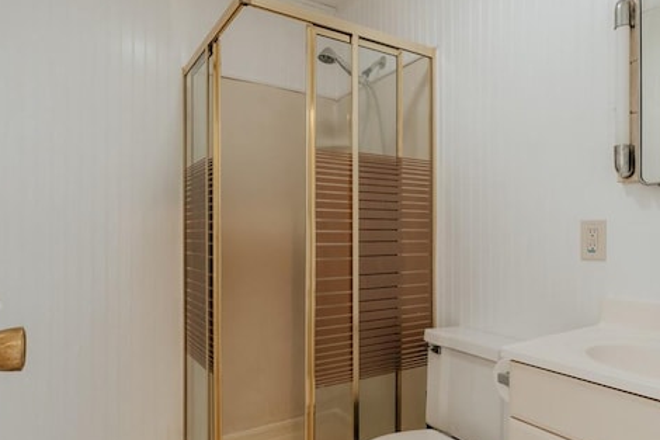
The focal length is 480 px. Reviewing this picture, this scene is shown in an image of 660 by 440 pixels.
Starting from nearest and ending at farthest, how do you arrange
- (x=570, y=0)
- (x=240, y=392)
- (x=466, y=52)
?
(x=570, y=0) < (x=466, y=52) < (x=240, y=392)

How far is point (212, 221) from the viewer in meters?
2.06

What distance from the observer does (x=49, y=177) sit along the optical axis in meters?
2.23

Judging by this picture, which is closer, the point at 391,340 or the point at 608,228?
the point at 608,228

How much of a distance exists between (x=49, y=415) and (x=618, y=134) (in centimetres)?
253

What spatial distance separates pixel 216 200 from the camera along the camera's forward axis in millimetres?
2030

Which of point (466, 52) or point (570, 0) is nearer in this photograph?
point (570, 0)

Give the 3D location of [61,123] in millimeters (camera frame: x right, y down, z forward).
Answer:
(-1191, -428, 2256)

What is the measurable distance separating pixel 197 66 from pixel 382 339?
1544mm

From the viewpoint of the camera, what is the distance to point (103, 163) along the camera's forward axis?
2.34 metres

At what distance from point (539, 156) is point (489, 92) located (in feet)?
1.24

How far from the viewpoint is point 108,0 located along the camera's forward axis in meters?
2.38

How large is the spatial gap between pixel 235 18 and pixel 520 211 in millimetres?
1356

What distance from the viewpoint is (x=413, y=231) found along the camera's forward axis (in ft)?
6.94

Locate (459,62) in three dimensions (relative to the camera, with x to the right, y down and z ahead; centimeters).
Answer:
(57, -68, 206)

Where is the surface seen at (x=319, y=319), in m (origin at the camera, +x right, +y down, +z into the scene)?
(-0.04, 0.40, 1.91)

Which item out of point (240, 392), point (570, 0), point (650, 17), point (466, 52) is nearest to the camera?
point (650, 17)

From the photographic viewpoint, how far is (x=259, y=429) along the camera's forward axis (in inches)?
97.0

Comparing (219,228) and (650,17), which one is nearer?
(650,17)

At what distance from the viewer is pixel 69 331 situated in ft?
7.35

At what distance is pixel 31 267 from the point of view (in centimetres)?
218

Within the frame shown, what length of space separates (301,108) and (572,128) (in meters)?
1.05

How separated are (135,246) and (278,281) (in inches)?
27.8
